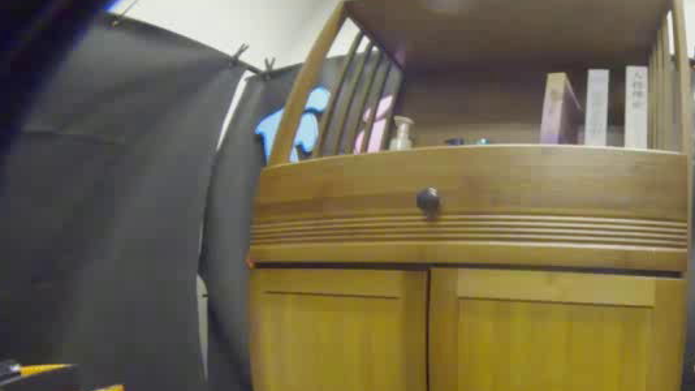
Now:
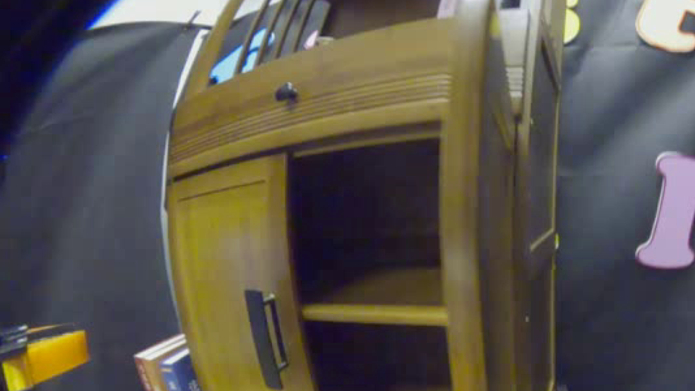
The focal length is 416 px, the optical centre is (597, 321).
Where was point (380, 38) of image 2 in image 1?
[539, 163]
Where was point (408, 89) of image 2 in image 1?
[577, 228]
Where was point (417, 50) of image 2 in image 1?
[583, 187]
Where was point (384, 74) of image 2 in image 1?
[549, 208]
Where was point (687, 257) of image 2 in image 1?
out of view
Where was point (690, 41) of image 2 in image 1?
out of view
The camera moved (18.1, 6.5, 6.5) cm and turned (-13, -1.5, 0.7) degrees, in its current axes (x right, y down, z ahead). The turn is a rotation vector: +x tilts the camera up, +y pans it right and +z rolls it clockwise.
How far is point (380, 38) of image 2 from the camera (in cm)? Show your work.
In image 1: (539, 163)
Lens distortion: too large to triangulate
Depth ≈ 30.6 cm
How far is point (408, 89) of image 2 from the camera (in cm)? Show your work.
In image 1: (577, 228)
Lens distortion: too large to triangulate
Depth ≈ 32.9 cm
